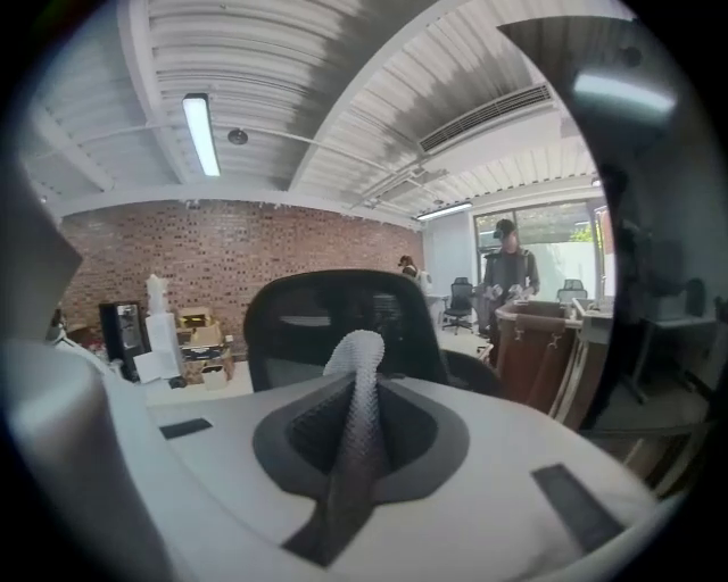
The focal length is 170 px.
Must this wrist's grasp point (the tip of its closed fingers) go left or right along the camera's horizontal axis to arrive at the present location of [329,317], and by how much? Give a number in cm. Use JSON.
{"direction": "left", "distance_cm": 4.5}

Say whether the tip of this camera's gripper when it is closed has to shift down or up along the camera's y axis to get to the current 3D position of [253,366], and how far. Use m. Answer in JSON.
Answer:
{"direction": "down", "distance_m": 0.128}

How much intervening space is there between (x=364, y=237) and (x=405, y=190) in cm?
117.2

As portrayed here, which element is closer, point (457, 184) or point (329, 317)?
point (329, 317)

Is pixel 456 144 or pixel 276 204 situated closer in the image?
pixel 456 144

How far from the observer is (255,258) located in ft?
7.38

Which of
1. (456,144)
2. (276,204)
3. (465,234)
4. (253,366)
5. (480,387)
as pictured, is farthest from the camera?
(465,234)

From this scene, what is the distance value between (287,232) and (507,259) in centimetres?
283.8

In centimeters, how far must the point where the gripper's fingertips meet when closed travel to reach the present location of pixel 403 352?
9.9

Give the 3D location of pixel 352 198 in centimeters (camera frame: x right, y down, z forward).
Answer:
(-24.6, -176.8, 313.5)

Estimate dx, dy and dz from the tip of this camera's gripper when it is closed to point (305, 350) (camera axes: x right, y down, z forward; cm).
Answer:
(-8.9, 4.8, 15.6)

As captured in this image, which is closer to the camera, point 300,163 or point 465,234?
point 300,163

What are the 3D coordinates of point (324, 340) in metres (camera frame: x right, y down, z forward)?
(-0.060, 0.078, 0.248)

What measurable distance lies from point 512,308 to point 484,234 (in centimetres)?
342.1

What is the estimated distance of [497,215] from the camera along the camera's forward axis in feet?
9.52

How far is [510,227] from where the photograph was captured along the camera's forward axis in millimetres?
1151

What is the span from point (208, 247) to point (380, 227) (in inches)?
122.07

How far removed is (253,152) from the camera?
5.284ft

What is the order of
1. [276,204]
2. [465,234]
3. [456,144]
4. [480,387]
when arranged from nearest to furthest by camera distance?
1. [480,387]
2. [456,144]
3. [276,204]
4. [465,234]

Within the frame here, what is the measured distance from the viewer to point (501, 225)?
1.19 metres

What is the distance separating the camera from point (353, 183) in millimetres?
2696

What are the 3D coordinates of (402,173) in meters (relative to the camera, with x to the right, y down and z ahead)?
(0.519, -1.600, 2.099)

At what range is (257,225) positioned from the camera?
223.4 centimetres

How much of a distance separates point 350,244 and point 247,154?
7.162ft

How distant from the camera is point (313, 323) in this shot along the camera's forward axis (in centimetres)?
25.4

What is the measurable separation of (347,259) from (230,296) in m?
2.01

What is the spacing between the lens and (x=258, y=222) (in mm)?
2237
